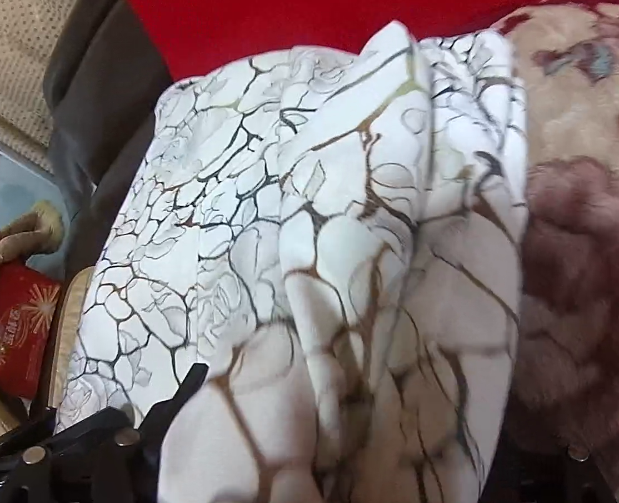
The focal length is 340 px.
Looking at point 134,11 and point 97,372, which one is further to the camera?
point 134,11

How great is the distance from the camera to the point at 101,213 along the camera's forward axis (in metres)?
0.69

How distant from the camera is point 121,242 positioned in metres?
0.19

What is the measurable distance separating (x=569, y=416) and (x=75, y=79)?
2.945ft

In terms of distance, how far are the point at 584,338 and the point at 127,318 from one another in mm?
198

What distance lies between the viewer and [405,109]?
4.08 inches

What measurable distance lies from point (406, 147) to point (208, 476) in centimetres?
10.0

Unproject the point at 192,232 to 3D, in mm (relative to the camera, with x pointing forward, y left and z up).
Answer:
(155, 55, 9)

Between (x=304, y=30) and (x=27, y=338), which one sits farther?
(x=27, y=338)

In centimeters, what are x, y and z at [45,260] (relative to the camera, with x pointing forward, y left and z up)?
(74.2, 73.4, -1.2)

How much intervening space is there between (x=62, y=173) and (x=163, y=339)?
107.1 centimetres

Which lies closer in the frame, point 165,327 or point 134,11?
point 165,327

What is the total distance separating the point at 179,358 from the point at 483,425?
117 millimetres

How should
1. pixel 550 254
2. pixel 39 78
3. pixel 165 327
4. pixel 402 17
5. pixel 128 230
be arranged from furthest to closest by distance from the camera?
pixel 39 78 → pixel 402 17 → pixel 128 230 → pixel 165 327 → pixel 550 254

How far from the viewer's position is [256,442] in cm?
5.8

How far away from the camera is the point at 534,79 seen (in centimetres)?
13.2

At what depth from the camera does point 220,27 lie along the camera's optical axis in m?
0.35

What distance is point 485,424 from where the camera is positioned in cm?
6.0

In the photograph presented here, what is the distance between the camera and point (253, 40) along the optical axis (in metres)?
0.35

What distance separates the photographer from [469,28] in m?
0.25

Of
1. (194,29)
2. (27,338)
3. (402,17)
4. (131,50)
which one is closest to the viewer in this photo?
(402,17)

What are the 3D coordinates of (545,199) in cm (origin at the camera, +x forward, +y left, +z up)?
(10.9, -9.2, 2.2)

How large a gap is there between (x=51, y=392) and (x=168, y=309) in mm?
690
